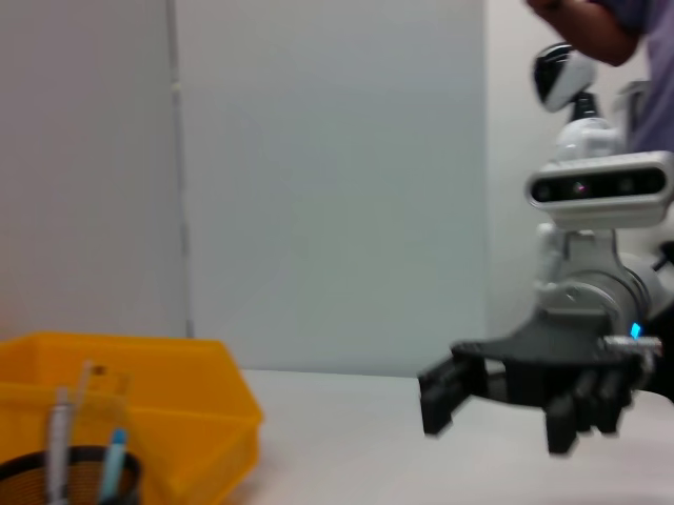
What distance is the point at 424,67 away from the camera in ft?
2.68

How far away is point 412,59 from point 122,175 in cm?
38.5

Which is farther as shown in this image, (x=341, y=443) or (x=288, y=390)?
(x=288, y=390)

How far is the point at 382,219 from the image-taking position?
854mm

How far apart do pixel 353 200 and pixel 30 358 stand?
0.44m

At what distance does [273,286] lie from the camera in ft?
2.94

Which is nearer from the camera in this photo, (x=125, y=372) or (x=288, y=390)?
(x=125, y=372)

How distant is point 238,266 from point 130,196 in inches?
7.59

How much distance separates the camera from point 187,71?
87.2cm

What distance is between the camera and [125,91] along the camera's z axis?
75.8 centimetres

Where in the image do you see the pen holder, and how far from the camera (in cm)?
[73,475], 35.6 cm

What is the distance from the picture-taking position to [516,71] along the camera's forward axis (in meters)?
1.79

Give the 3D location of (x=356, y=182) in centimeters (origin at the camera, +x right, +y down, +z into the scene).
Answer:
(3.6, -9.7, 85.3)

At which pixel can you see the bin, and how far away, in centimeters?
[158,389], 56.6 centimeters

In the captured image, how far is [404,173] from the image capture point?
84.0 centimetres

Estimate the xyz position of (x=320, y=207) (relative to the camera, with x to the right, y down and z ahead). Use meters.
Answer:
(-0.012, -0.064, 0.868)

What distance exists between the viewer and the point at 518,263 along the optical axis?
184.5 centimetres

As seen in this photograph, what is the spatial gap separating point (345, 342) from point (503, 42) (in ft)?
4.04

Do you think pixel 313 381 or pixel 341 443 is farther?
pixel 313 381
